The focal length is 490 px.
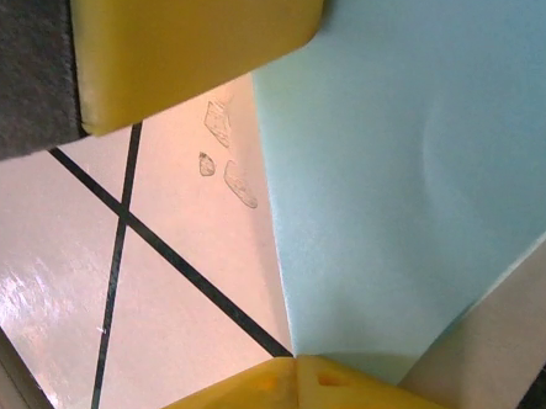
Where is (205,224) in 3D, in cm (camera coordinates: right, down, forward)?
(-1.5, 0.4, 10.8)

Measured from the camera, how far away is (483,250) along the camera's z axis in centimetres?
6.8

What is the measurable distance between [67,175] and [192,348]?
6.8 cm

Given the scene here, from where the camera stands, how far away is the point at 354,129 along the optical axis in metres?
0.08

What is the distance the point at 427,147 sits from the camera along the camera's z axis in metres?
0.07

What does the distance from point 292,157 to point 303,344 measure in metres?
0.04

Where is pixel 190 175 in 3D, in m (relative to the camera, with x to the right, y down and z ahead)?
(-0.018, -0.006, 0.109)

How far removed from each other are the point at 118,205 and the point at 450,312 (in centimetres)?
9.1

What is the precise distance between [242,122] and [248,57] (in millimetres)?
28

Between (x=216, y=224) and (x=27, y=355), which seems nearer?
(x=216, y=224)

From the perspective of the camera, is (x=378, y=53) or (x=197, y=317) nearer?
(x=378, y=53)

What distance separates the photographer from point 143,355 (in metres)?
0.13

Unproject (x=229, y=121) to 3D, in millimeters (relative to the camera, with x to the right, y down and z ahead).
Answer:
(-9, -17, 98)

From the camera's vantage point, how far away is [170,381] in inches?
4.99

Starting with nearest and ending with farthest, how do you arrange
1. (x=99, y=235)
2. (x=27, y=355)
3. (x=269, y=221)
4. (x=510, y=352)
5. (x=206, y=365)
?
(x=510, y=352)
(x=269, y=221)
(x=206, y=365)
(x=99, y=235)
(x=27, y=355)

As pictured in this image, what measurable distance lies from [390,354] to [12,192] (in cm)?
15.4

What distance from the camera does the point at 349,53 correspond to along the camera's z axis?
7.7cm

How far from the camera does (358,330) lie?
8.5 centimetres

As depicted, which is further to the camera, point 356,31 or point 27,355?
point 27,355

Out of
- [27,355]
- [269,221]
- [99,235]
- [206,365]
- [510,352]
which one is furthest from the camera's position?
[27,355]

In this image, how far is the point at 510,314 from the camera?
2.61 inches

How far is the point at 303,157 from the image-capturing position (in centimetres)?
8.6

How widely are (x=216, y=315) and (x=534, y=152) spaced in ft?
0.24
